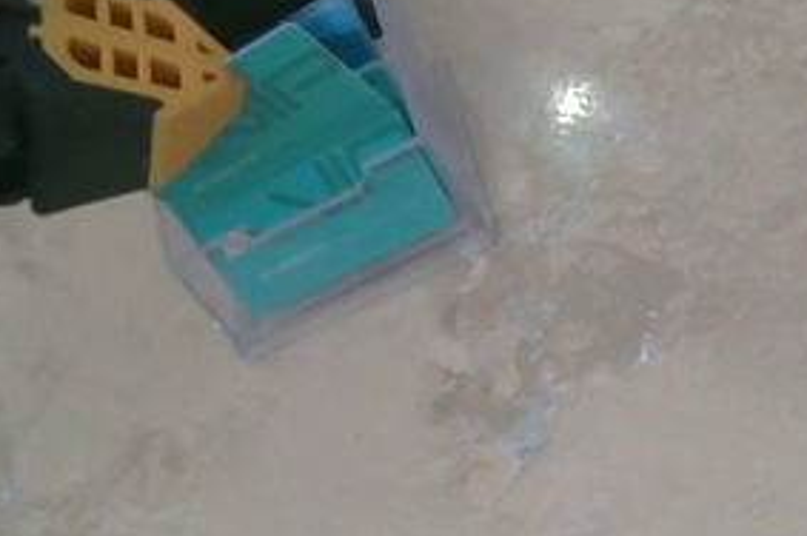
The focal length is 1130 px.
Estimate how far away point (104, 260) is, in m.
0.477
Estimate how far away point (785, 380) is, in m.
0.321
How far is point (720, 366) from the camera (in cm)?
33.2
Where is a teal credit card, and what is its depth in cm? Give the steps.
Position in the image: (317, 186)
Edges: (180, 219), (407, 106)
Span in pixels = sqrt((407 - 180)^2 + (219 - 106)^2) = 254 px
Real span: about 9.2 cm
Distance from the camera = focal length * real span / span in pixels = 1130 * 9.2 / 254 = 40.9 cm
